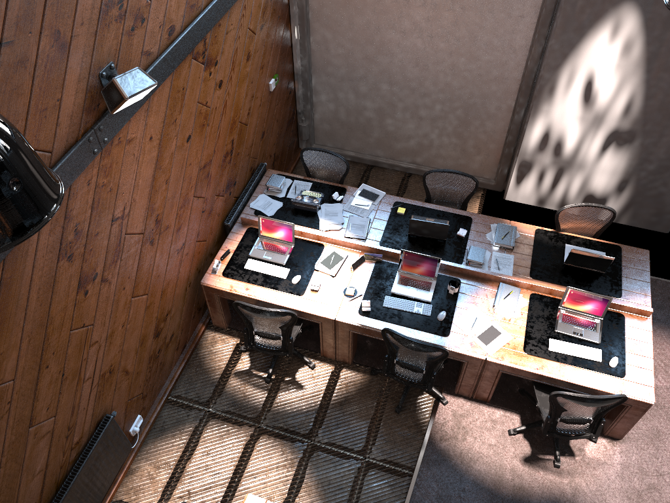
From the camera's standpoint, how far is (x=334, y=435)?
5344 millimetres

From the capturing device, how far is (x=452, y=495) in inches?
196

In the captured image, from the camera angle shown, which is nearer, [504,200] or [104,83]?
[104,83]

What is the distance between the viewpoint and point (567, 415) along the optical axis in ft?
15.6

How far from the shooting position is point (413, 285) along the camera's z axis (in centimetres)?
547

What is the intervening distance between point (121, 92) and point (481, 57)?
4.10m

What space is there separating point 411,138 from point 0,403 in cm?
540

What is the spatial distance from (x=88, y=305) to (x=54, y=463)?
1.17 metres

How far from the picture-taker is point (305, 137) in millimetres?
7702

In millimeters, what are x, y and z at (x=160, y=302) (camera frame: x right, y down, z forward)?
(-1547, 456, 5148)

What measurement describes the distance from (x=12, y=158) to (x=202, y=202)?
3818 millimetres

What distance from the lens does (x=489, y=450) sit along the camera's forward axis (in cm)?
524

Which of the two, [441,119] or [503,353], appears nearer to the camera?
[503,353]

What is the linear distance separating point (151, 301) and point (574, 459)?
13.0 ft

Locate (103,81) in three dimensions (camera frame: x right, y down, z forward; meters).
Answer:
(-1.48, -1.09, 3.71)

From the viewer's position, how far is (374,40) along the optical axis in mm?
6509

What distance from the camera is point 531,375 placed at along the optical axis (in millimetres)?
4990

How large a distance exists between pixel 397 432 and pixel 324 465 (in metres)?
0.73

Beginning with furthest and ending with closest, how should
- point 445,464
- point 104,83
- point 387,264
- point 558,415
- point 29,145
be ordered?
point 387,264 > point 445,464 > point 558,415 > point 104,83 > point 29,145

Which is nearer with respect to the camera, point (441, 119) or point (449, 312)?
point (449, 312)

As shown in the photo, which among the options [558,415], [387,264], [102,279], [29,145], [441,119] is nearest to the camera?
[29,145]

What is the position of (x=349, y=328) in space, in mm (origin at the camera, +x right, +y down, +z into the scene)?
(136, 708, 5343)

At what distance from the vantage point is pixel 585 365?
4.96 m
